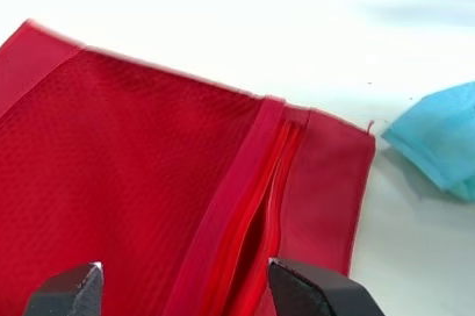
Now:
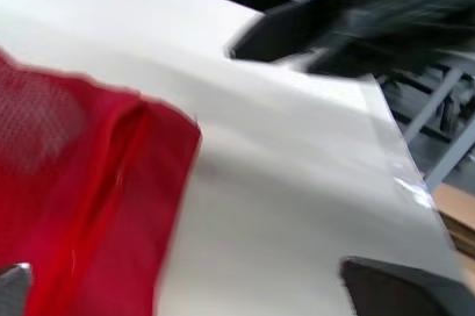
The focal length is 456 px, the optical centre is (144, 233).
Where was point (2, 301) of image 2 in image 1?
on the gripper
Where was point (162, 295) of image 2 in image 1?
out of view
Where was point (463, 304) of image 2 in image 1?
on the gripper
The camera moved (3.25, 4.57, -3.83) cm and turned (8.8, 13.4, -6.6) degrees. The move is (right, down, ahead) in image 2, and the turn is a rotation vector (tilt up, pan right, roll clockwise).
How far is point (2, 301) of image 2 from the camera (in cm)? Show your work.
Match in image 1: it moves with the camera, so can't triangulate
Estimated depth ≈ 8.4 cm
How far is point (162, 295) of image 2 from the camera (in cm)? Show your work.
Match in image 1: out of view, so can't triangulate
Estimated depth ≈ 17.5 cm
